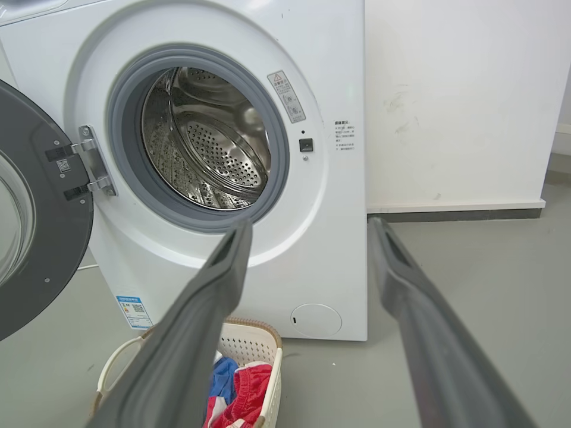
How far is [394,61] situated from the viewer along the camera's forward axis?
89.8 centimetres

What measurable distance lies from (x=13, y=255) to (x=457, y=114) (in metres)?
1.176

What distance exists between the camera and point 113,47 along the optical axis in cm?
48.2

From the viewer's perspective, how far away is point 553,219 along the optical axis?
99.3 centimetres

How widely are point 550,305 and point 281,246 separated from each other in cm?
70.9

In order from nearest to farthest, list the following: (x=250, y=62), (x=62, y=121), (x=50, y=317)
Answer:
(x=250, y=62), (x=62, y=121), (x=50, y=317)

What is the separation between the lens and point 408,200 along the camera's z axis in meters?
1.099

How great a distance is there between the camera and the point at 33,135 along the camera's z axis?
48.9 cm

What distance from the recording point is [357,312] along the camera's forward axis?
619mm

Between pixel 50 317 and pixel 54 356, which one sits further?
pixel 50 317

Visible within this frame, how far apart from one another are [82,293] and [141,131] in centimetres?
72.2

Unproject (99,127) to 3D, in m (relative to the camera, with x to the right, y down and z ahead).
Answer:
(-0.346, -0.161, 0.558)

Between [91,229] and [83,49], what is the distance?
322 mm

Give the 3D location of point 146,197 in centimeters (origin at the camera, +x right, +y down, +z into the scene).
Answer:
(-28.1, -3.4, 61.0)

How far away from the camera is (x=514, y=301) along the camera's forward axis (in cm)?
71.5

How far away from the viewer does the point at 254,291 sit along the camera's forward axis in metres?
0.640

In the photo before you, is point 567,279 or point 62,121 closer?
point 62,121

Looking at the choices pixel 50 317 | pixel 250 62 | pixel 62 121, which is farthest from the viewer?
pixel 50 317

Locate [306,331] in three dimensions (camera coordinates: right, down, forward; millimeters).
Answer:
(49, 272, 675)

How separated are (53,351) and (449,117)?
53.90 inches

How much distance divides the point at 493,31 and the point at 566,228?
71.2cm

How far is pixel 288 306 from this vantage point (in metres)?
0.645

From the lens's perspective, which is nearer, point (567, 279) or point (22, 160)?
point (22, 160)
